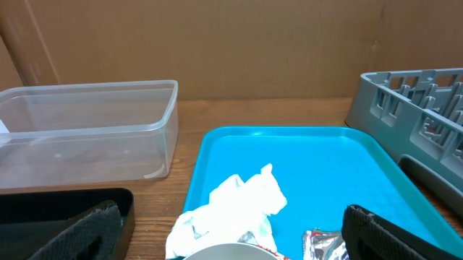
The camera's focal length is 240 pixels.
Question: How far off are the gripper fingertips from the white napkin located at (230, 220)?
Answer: approx 0.156 metres

